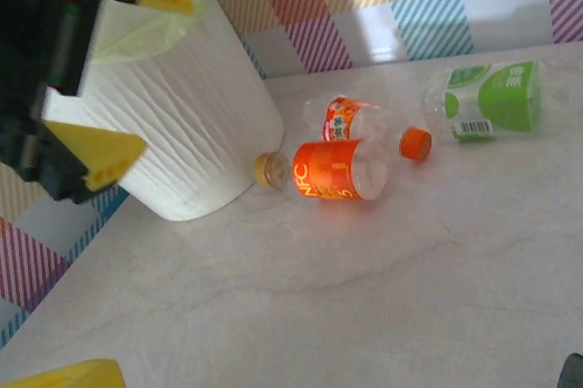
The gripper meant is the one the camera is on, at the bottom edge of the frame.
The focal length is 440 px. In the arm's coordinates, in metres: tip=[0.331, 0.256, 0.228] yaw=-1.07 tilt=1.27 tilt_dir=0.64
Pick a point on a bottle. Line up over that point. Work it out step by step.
Bottle: pixel (507, 98)
Going straight down, the gripper lands: below the image
Gap right in the image ≈ 0.090 m
Gap up in the image ≈ 0.291 m
Image right, in the arm's axes = (cos(yaw), sin(yaw)) = (cos(-1.07), sin(-1.07)) = (0.480, -0.877)
Image up, in the arm's axes = (-sin(yaw), cos(yaw)) = (0.877, 0.480)
Move = gap right * image right + gap up * image up = 0.090 * (0.480, -0.877) + 0.291 * (0.877, 0.480) = (0.298, 0.061) m
Target = tip + move = (0.331, 0.256) + (0.298, 0.061) = (0.629, 0.317) m
Length of the move = sqrt(0.298^2 + 0.061^2) = 0.304 m
Lined up already (within 0.02 m)? 0.304 >= 0.02, so no
